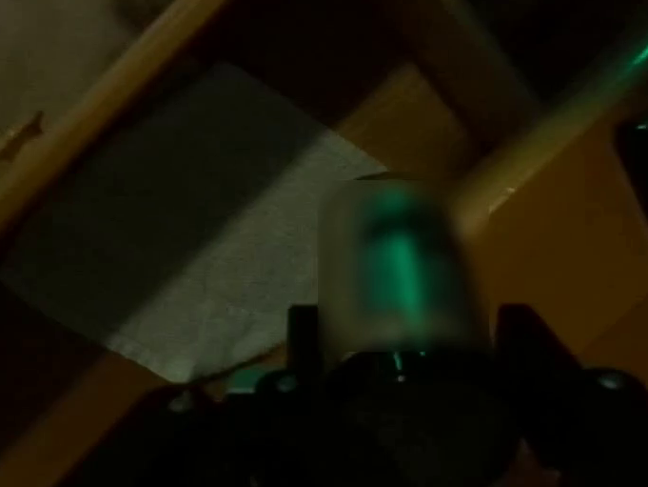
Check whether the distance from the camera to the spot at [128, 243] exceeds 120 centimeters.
no
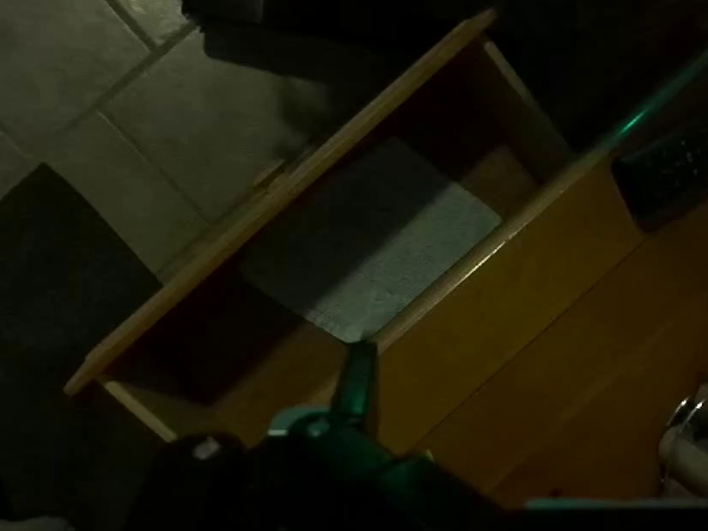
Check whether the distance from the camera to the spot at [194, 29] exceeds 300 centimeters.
no
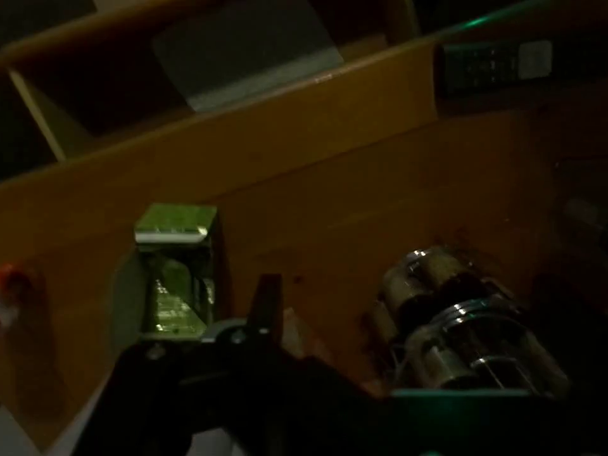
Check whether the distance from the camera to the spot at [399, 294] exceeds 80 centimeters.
no
